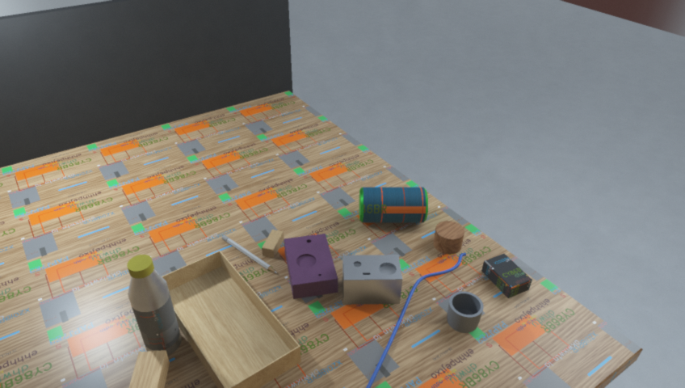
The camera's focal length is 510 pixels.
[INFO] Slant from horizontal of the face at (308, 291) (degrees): 90
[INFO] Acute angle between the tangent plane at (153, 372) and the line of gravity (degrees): 90
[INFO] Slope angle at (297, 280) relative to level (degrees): 2
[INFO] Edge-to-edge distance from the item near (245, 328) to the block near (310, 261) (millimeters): 55
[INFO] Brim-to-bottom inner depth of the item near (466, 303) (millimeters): 32
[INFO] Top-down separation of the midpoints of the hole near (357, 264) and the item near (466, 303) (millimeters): 172
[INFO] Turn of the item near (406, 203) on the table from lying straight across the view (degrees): 1
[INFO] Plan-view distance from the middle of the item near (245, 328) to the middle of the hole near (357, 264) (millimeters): 212
